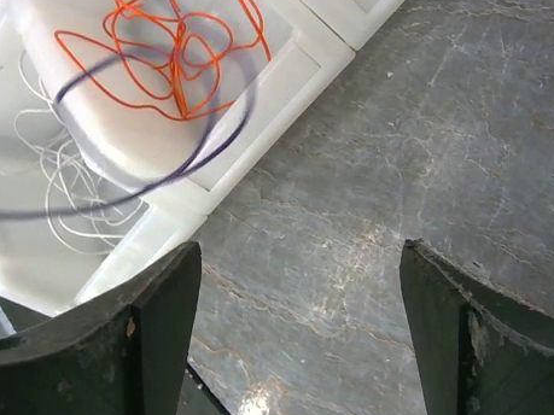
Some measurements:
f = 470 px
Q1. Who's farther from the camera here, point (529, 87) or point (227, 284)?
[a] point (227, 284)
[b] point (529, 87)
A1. a

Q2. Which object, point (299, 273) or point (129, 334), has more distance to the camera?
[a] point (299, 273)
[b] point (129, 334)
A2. a

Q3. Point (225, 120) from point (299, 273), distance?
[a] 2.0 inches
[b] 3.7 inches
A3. b

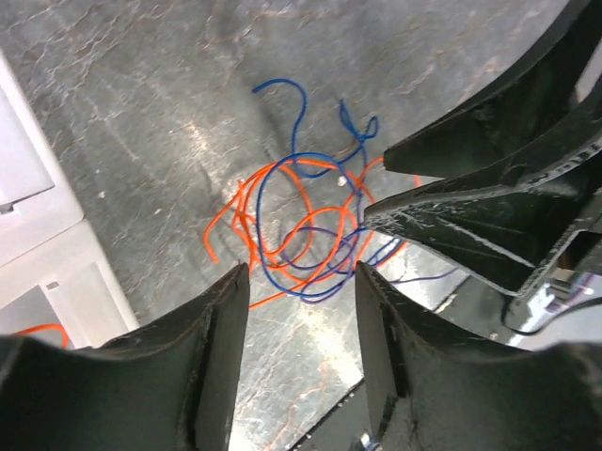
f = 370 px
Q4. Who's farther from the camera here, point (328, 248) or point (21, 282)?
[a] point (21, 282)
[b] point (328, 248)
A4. b

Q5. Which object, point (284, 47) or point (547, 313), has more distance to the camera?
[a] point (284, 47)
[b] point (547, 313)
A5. b

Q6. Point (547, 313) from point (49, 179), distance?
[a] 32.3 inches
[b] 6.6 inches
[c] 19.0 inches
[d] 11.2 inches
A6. c

